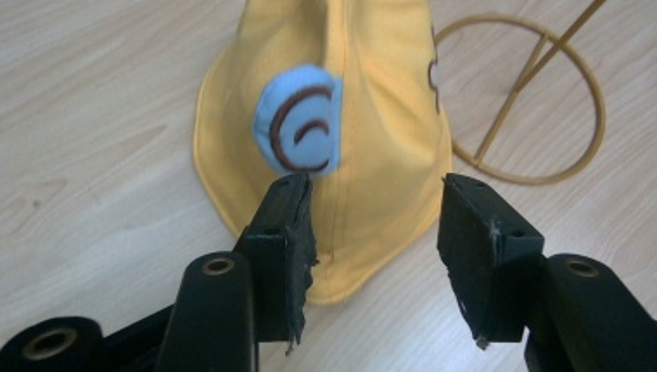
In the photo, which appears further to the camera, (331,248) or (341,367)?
(341,367)

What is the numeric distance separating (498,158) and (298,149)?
0.659 feet

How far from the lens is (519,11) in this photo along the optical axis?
0.337m

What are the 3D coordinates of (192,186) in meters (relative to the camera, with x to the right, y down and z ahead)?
(-0.091, 0.000, 0.257)

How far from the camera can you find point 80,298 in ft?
0.747

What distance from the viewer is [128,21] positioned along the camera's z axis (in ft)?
0.976

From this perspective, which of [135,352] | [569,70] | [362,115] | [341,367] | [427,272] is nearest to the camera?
[135,352]

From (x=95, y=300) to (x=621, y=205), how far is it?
1.233 ft

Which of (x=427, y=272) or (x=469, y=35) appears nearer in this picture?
(x=427, y=272)

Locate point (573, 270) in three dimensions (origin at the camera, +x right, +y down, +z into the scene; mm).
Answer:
(44, 15, 66)

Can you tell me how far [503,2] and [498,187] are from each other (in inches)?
7.22

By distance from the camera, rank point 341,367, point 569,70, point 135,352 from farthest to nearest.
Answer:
point 569,70
point 341,367
point 135,352

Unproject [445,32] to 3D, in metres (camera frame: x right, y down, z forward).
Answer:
(0.100, -0.132, 0.320)

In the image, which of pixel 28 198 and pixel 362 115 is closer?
pixel 362 115

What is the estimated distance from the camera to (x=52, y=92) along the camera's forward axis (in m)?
0.272

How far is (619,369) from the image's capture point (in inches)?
1.82

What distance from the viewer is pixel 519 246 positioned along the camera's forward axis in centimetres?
7.1

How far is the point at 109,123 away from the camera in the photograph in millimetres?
268

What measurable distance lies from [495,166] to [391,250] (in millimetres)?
112

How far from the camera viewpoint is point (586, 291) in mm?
60

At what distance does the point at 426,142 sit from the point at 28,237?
247 mm

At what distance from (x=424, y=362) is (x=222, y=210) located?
0.532ft

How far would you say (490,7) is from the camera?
335 mm
